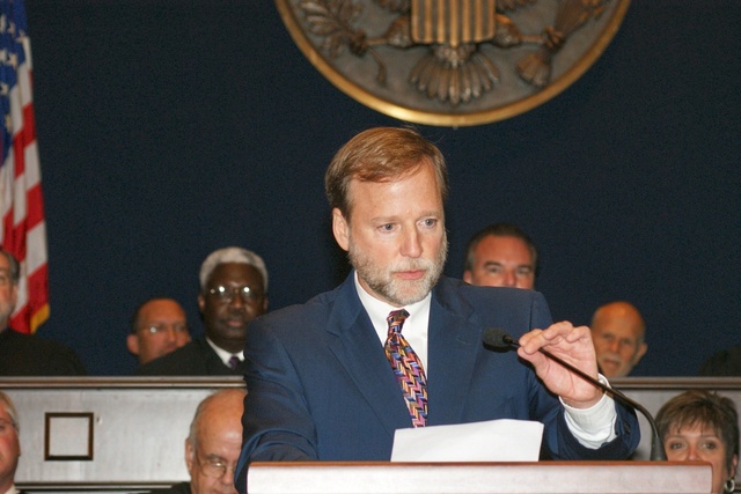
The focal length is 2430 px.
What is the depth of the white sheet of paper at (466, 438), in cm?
451.6
